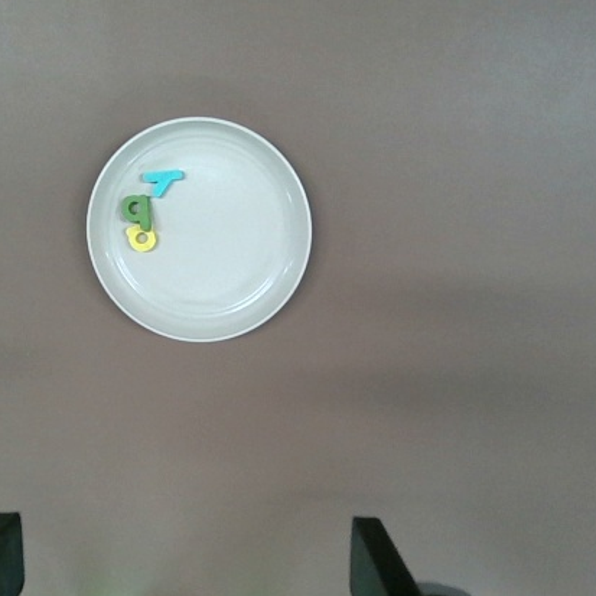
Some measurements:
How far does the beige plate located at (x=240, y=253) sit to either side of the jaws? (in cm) Right 2.5 cm
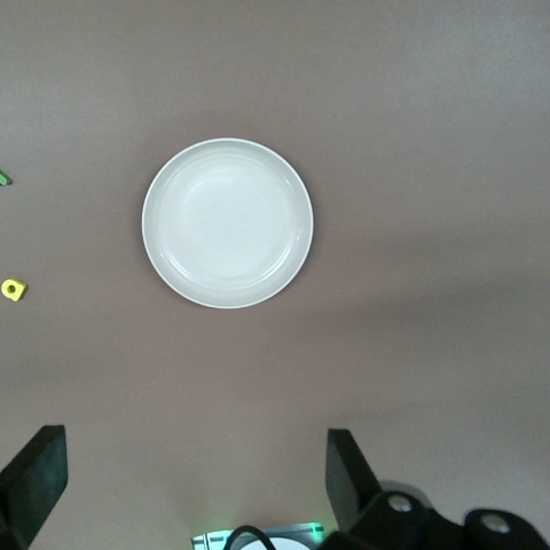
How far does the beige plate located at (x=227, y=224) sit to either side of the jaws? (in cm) Right 1.2 cm
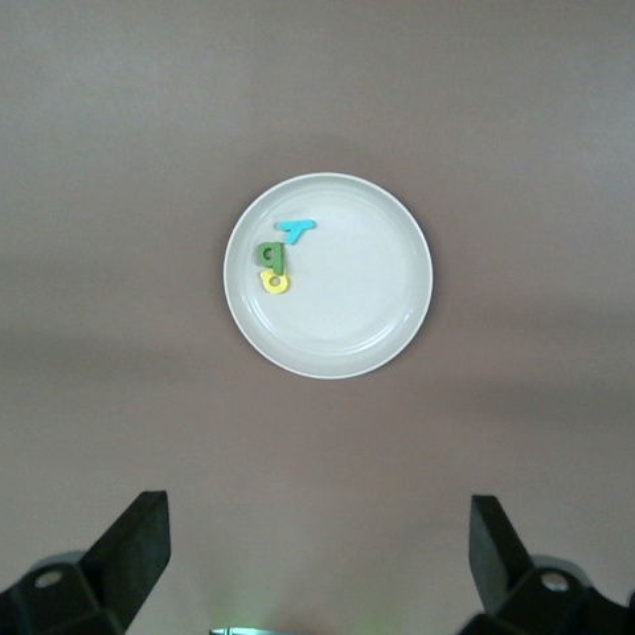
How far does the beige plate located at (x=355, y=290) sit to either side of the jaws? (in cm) Right 1.2 cm
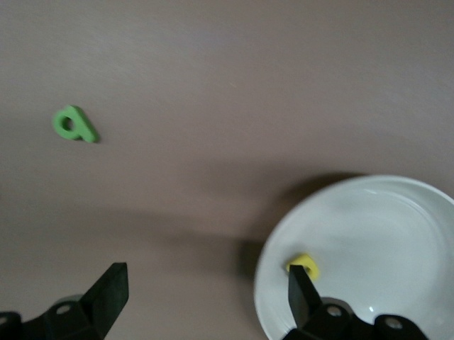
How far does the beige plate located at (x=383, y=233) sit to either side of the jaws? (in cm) Right 15.1 cm
